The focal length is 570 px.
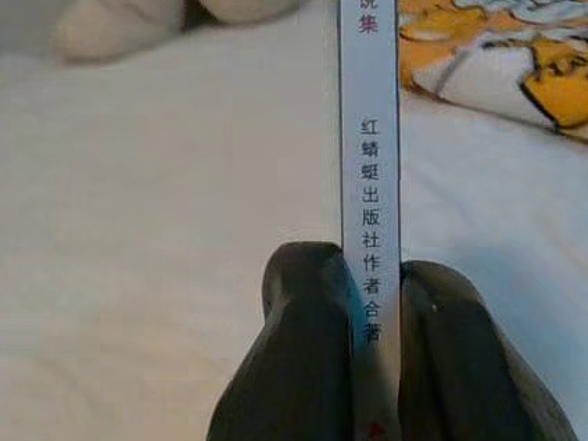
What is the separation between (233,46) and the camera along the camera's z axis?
0.909m

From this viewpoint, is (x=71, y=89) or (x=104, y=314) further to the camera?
(x=71, y=89)

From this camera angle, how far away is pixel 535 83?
460 mm

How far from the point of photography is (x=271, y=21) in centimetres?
99.1

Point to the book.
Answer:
(370, 157)

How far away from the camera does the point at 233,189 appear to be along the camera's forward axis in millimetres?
500

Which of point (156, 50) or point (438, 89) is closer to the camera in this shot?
point (438, 89)

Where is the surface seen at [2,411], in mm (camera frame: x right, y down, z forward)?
(-167, 109, 326)

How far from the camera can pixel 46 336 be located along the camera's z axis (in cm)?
37.8

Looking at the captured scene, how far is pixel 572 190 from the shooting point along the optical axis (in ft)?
1.246

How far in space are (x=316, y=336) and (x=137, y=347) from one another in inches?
11.87

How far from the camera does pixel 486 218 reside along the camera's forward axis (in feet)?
1.231

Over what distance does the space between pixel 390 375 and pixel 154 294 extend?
1.052 ft

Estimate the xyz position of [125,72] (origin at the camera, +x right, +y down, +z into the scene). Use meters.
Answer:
(-0.268, -0.236, 0.908)

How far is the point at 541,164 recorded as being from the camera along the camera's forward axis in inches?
16.38

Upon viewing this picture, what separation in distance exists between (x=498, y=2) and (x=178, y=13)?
0.566m

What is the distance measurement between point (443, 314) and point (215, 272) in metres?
0.331

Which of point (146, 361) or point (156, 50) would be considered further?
point (156, 50)
